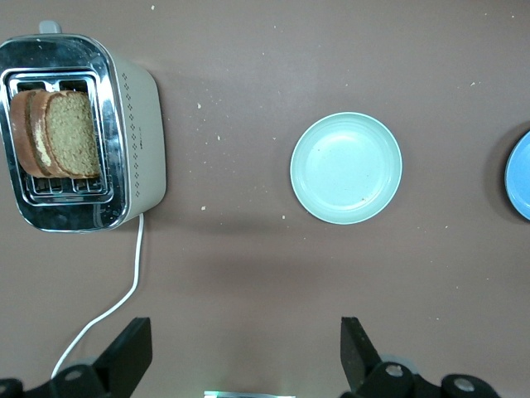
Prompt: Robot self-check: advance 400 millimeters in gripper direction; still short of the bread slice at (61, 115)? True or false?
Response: false

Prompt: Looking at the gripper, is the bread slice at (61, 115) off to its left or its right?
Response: left

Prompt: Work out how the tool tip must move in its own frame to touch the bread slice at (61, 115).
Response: 233 millimeters to the left, 145 millimeters up, 223 millimeters forward

